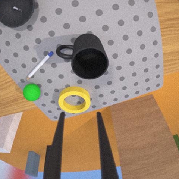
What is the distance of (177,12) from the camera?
24.3 centimetres

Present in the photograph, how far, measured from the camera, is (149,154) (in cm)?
96.0

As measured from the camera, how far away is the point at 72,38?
29.4 centimetres

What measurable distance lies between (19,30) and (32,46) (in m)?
0.059

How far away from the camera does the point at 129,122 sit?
4.189 ft

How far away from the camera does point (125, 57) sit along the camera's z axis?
337 mm

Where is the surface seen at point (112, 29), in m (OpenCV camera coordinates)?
(0.059, -0.147, 0.283)

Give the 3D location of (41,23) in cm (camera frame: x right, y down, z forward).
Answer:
(-11.5, -16.1, 25.8)

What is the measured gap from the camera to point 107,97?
17.14 inches

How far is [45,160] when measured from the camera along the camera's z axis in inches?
79.58

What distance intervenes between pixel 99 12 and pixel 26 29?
186mm

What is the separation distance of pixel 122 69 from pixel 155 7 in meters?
0.203

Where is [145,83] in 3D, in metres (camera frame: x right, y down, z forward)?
(0.193, -0.021, 0.403)

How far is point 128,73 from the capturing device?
0.372m

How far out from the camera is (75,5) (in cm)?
23.9

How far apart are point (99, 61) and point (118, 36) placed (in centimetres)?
8.4
